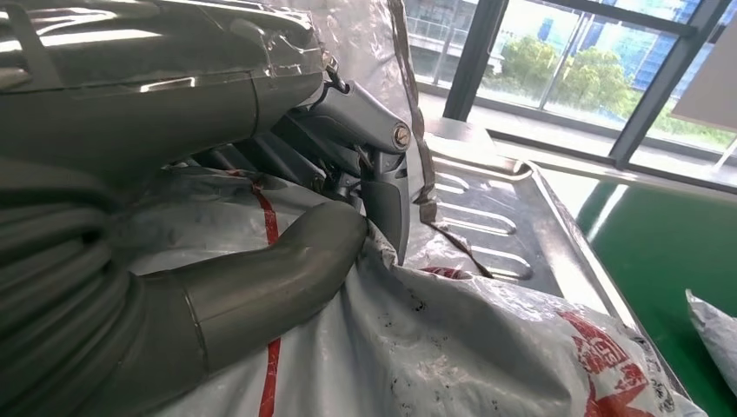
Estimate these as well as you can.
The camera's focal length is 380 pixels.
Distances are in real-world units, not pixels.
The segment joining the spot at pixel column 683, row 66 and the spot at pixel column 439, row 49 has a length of 147 cm.
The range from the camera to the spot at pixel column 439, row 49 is 251 cm.
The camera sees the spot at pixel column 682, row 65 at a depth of 223 cm.
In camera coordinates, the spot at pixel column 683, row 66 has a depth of 223 cm.
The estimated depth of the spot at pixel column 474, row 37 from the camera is 239 cm.
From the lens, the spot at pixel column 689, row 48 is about 218 cm away.
